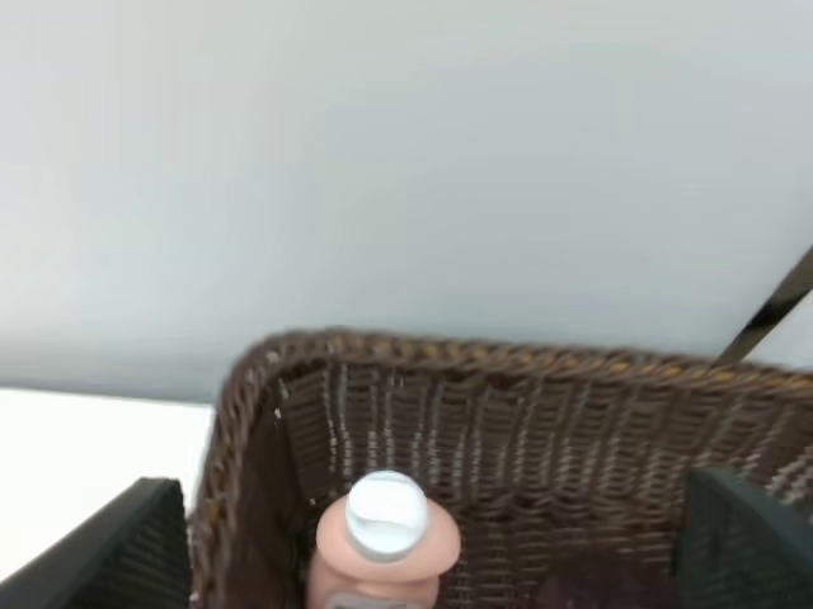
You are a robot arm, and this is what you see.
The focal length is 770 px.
Check the distance from my fingertips to the dark basket at (534, 405). I need it in cm.
~22.8 centimetres
